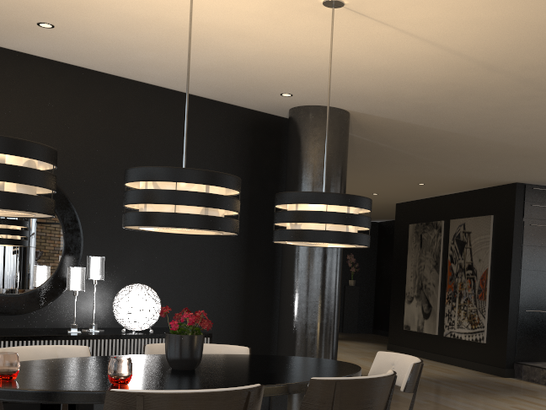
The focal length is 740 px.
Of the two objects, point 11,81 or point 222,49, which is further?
point 11,81

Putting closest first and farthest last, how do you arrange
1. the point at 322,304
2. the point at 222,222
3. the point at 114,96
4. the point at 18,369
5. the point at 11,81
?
the point at 18,369, the point at 222,222, the point at 11,81, the point at 114,96, the point at 322,304

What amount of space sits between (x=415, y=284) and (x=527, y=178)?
135 inches

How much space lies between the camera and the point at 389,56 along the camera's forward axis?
201 inches

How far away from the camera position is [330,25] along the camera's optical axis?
15.1 ft

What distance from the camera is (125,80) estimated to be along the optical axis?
613 centimetres

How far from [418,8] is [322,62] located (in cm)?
122

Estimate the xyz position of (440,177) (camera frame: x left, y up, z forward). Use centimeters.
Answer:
(-232, 38, 1032)

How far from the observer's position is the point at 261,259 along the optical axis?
22.7 feet

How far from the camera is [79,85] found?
588cm

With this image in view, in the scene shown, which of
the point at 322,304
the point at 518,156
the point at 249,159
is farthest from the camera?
the point at 518,156

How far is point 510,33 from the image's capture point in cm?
449

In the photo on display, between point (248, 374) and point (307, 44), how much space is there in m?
2.42

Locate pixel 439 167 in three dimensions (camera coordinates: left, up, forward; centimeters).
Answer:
(-211, 47, 947)

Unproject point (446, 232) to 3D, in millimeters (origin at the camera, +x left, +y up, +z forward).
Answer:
(-2813, -437, 11987)

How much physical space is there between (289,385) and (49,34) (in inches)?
124

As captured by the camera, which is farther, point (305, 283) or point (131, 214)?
point (305, 283)

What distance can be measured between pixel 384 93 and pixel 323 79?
570 millimetres

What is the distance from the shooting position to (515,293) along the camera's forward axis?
10.2 m

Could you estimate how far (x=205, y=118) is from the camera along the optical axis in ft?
21.6

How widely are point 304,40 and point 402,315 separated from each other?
9031 mm

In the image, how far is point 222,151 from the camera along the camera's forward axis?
21.9ft

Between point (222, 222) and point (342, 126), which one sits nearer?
point (222, 222)
